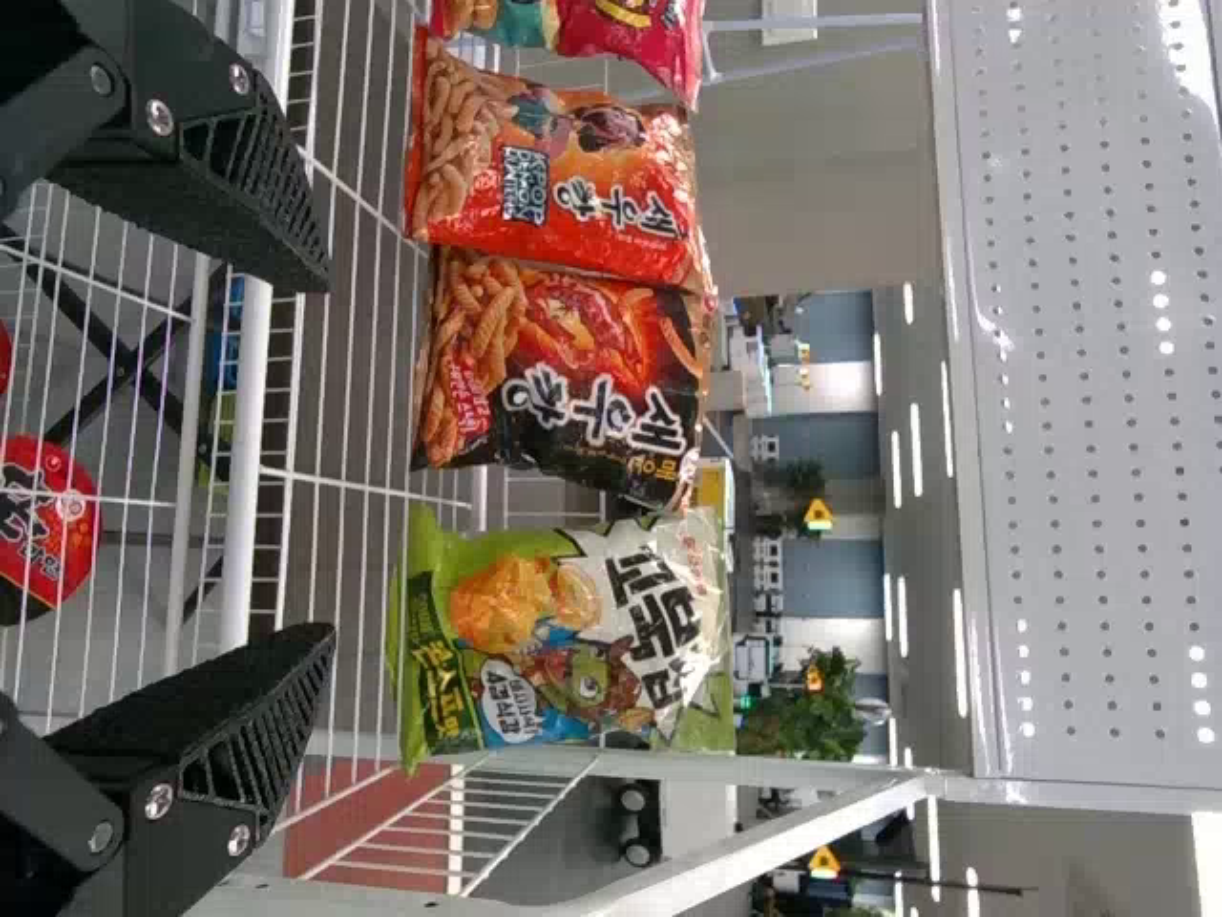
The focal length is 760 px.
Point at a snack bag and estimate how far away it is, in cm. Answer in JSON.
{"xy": [545, 635], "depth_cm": 47.5}
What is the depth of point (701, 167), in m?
1.67
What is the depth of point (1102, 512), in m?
0.48
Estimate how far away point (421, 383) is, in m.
0.49
